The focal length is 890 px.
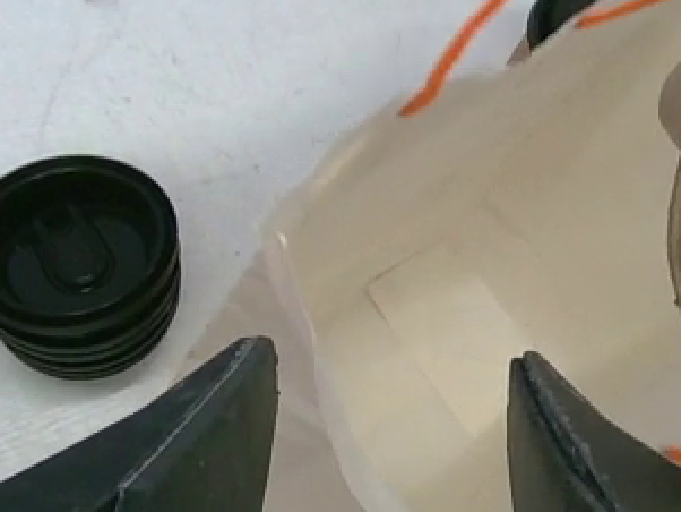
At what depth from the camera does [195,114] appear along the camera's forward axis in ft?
1.710

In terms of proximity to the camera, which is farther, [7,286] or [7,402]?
[7,402]

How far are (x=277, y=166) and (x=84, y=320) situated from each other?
178 mm

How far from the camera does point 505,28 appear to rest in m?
0.609

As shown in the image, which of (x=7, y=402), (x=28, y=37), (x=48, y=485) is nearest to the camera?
(x=48, y=485)

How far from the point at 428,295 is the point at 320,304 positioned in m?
0.066

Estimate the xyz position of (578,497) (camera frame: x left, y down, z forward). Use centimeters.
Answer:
(-2.3, 2.3, 8.3)

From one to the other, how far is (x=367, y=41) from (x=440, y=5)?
6.5 cm

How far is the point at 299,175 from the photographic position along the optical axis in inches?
20.78

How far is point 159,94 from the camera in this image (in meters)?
0.519

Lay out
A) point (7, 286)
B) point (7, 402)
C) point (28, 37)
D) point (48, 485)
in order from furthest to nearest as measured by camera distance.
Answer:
point (28, 37), point (7, 402), point (7, 286), point (48, 485)

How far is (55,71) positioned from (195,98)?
0.077 meters

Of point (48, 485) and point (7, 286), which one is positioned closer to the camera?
point (48, 485)

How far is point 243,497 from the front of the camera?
0.422ft

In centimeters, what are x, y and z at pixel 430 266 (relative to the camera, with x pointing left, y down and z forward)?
(-5.4, 0.6, 52.1)

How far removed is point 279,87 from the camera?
1.782ft

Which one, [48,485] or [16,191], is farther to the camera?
[16,191]

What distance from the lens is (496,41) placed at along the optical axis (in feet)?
1.975

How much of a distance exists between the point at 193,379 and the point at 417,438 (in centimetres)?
38.3

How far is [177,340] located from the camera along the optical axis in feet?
1.563

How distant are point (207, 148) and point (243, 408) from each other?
0.402 m

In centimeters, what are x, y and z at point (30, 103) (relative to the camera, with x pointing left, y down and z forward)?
(16.6, -8.2, 49.5)

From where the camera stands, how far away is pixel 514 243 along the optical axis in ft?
1.707
